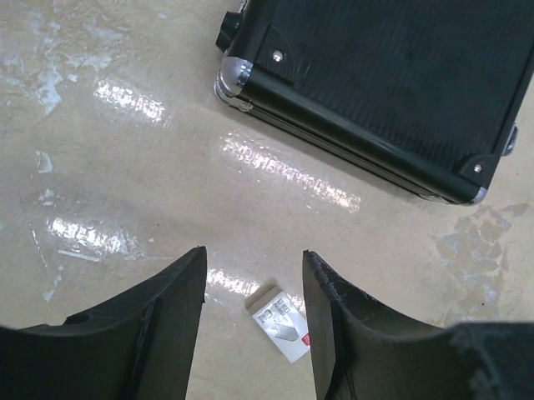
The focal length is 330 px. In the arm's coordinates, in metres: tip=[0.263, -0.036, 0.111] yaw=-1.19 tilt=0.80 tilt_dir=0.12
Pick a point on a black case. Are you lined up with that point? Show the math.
Black case: pixel (409, 87)
Going straight down, the gripper lands at: (225, 226)
Offset right in the picture ≈ 0.108 m
Offset up in the picture ≈ 0.094 m
Picture right, in the arm's axes = (cos(yaw), sin(yaw)) = (cos(-1.19), sin(-1.19)) = (0.372, -0.928)
Picture up, in the arm's axes = (-sin(yaw), cos(yaw)) = (0.928, 0.372)
Move = offset right · picture right + offset up · picture up = 0.108 · (0.372, -0.928) + 0.094 · (0.928, 0.372) = (0.127, -0.065) m
Goal = tip + move = (0.263, -0.036) + (0.127, -0.065) = (0.390, -0.101) m
Distance to move = √(0.127² + (-0.065)²) = 0.143 m
Lined up (within 0.02 m)? 0.143 ≥ 0.02, so no
